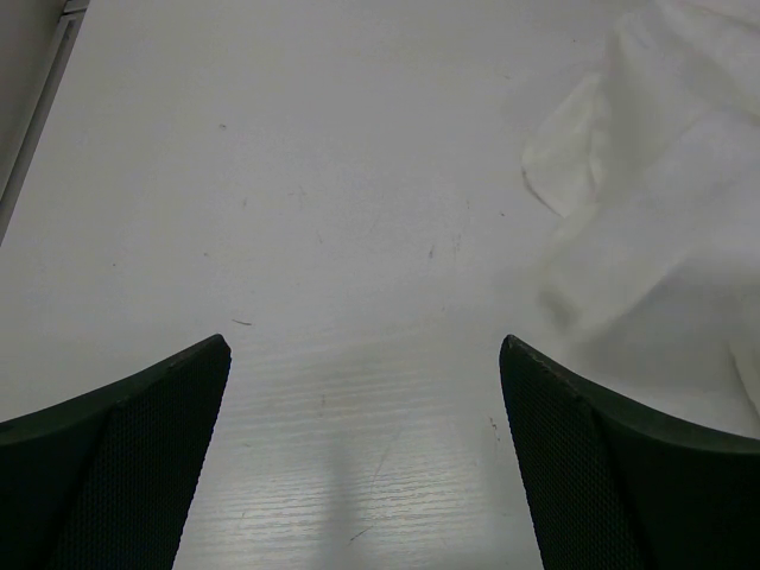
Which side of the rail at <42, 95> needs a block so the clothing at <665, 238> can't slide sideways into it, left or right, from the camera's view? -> right
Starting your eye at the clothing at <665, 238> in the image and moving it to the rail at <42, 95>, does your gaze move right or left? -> left
